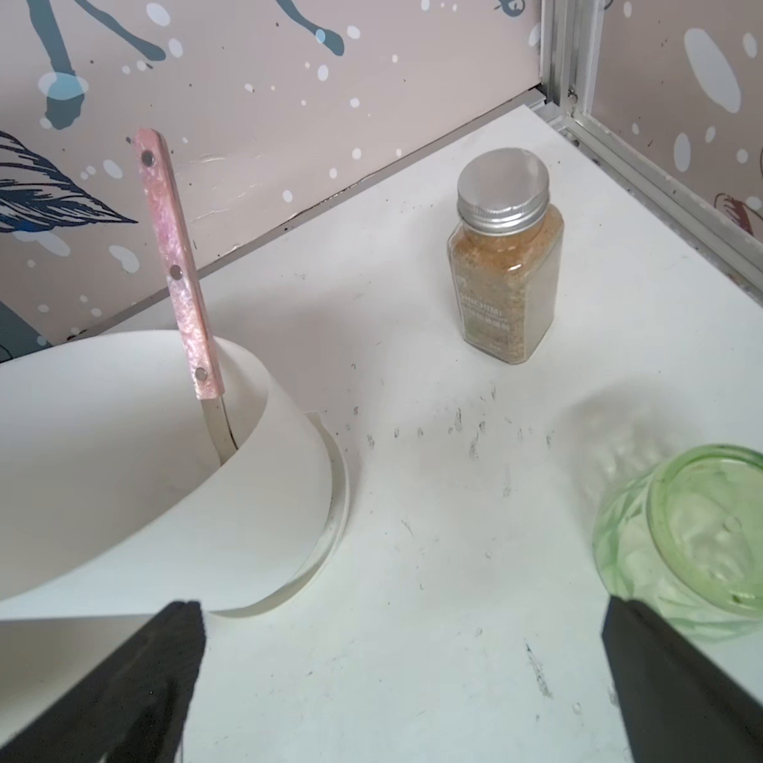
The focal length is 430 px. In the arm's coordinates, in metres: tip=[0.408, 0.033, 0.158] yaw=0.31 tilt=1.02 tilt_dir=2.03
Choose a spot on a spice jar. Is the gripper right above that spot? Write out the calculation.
Spice jar: pixel (503, 247)
Where the gripper would land: (470, 639)
Gap right in the picture ≈ 0.037 m
Gap up in the picture ≈ 0.155 m
Picture right, in the arm's axes = (cos(yaw), sin(yaw)) = (cos(0.31), sin(0.31)) = (0.952, 0.305)
Picture up, in the arm's axes = (-sin(yaw), cos(yaw)) = (-0.305, 0.952)
Move = gap right · picture right + gap up · picture up = 0.037 · (0.952, 0.305) + 0.155 · (-0.305, 0.952) = (-0.012, 0.159) m
Goal = tip + move = (0.408, 0.033) + (-0.012, 0.159) = (0.396, 0.192) m
Length of the move = √((-0.012)² + 0.159²) = 0.159 m
Lined up (within 0.02 m)? 0.159 ≥ 0.02, so no
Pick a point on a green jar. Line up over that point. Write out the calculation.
Green jar: pixel (714, 531)
Where the gripper would land: (470, 639)
Gap right in the picture ≈ 0.098 m
Gap up in the picture ≈ 0.031 m
Picture right, in the arm's axes = (cos(yaw), sin(yaw)) = (cos(0.31), sin(0.31)) = (0.952, 0.305)
Picture up, in the arm's axes = (-sin(yaw), cos(yaw)) = (-0.305, 0.952)
Move = gap right · picture right + gap up · picture up = 0.098 · (0.952, 0.305) + 0.031 · (-0.305, 0.952) = (0.084, 0.059) m
Goal = tip + move = (0.408, 0.033) + (0.084, 0.059) = (0.492, 0.092) m
Length of the move = √(0.084² + 0.059²) = 0.103 m
Already lined up (within 0.02 m)? 0.103 ≥ 0.02, so no
